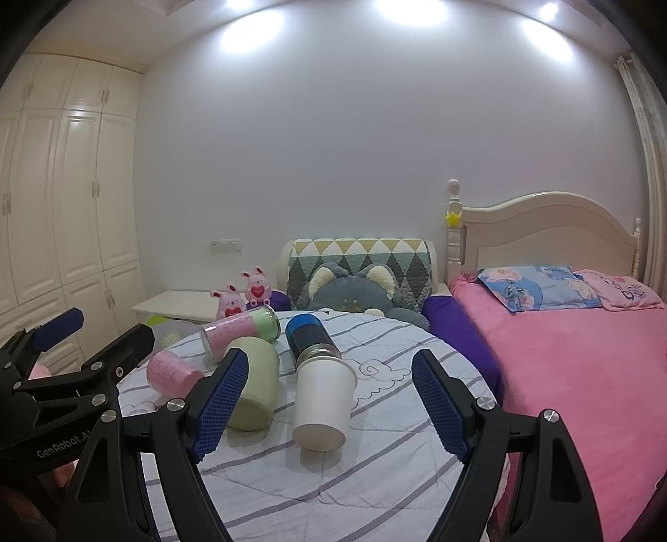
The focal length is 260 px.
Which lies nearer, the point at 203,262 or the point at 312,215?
the point at 312,215

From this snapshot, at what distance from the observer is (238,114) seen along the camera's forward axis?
1.21 metres

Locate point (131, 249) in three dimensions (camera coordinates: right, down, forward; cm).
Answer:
(-158.4, -29.4, 162.9)

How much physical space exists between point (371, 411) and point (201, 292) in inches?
63.30

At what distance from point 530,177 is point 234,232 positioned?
5.665 feet

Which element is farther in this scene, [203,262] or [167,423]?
[203,262]

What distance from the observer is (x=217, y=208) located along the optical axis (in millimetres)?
1422

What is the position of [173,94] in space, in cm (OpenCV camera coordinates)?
(-113.1, -139.5, 123.4)

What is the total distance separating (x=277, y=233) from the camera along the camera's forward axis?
138.7cm

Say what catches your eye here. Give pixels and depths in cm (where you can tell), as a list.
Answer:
- pink bed [584, 375]
- white paper cup [323, 407]: 22.5 cm
- green cup [254, 386]: 25.4 cm

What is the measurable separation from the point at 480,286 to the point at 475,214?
356 millimetres

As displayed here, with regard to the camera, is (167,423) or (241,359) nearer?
(167,423)

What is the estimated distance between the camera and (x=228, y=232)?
1.45 m

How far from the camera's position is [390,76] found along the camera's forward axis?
977 millimetres

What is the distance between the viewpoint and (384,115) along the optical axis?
3.484ft

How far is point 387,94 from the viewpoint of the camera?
1.02 metres

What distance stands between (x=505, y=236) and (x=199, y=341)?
138.1 cm

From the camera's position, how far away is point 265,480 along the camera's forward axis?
0.19 metres
